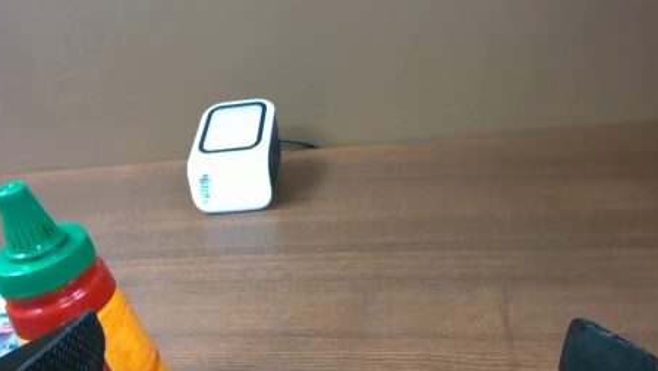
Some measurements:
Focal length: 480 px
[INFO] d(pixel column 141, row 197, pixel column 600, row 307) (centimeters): 50
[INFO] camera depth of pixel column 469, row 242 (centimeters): 42
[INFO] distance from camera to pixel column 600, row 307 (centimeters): 33
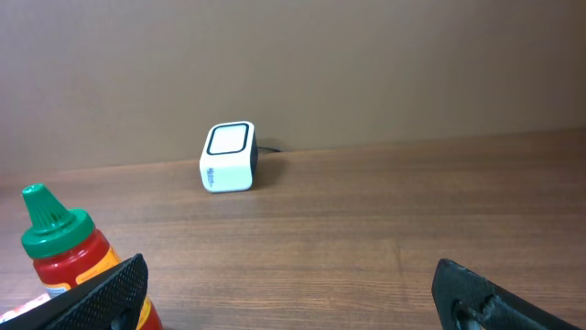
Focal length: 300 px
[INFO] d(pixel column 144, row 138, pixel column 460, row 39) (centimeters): 66
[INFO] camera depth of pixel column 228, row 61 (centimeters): 57
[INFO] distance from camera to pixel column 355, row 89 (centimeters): 57
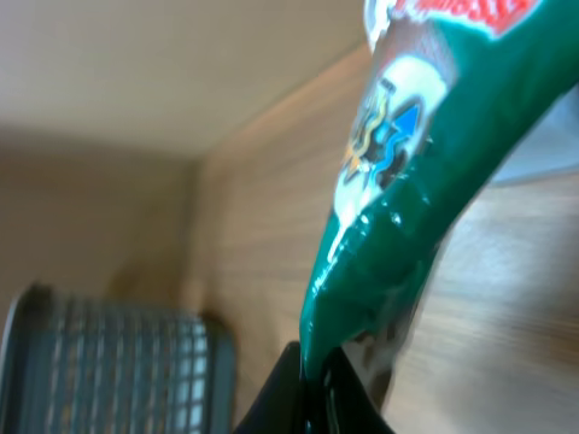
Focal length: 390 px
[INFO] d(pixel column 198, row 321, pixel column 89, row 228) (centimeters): 42
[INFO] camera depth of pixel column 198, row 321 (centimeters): 59
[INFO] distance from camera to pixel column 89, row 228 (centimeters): 86
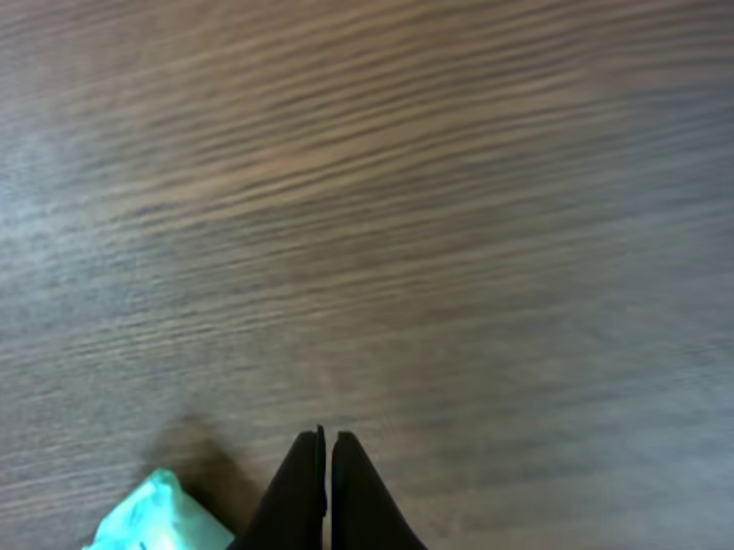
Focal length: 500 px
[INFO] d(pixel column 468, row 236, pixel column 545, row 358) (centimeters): 4
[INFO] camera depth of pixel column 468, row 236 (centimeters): 13
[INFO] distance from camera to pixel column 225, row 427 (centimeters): 13
